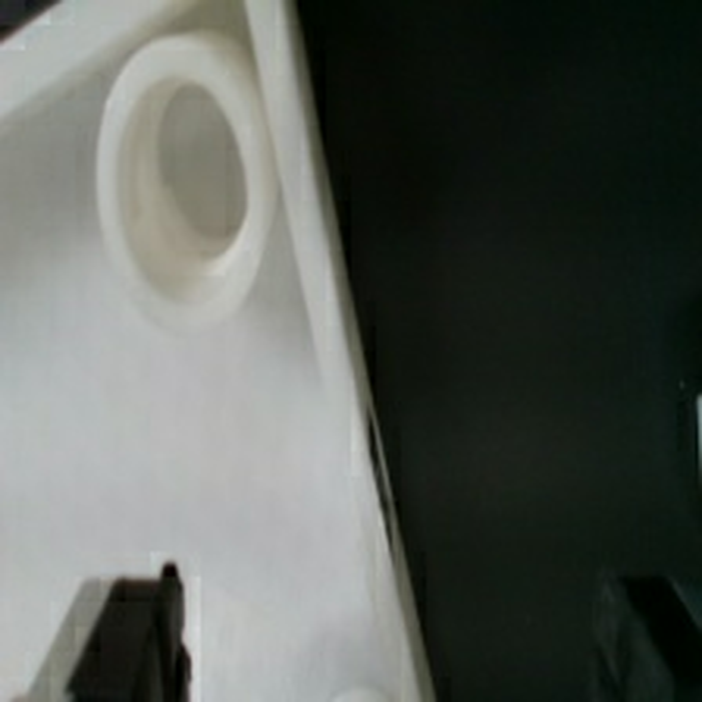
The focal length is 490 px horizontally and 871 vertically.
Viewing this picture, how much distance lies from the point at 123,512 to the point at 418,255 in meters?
0.092

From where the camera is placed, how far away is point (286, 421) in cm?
13.8

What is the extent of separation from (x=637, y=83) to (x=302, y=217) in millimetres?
87

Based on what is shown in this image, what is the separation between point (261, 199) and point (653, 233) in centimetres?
10.3

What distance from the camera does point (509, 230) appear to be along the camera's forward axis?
13.0 cm

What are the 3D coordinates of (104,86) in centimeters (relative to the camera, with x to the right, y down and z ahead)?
(-6.0, -3.5, 12.0)

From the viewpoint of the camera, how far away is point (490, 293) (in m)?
0.134

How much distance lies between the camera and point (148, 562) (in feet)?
0.476

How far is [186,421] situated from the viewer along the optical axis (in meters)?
0.137

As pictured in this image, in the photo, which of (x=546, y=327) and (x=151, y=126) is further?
(x=546, y=327)

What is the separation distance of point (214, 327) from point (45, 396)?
0.154ft

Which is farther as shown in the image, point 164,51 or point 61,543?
point 61,543

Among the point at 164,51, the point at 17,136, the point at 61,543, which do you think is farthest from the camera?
the point at 61,543

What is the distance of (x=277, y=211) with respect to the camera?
0.126m

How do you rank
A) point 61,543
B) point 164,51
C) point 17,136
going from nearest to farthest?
point 164,51 → point 17,136 → point 61,543

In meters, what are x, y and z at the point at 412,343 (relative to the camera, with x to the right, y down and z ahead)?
(0.015, 0.000, 0.136)

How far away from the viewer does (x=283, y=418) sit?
0.453 feet

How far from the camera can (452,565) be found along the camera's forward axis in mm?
151

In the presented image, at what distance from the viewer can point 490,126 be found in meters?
0.125

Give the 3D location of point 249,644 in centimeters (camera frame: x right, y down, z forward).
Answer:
(-3.3, 5.2, 15.3)

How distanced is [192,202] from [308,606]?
0.075m

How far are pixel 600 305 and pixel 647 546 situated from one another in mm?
49

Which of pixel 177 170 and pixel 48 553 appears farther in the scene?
pixel 48 553
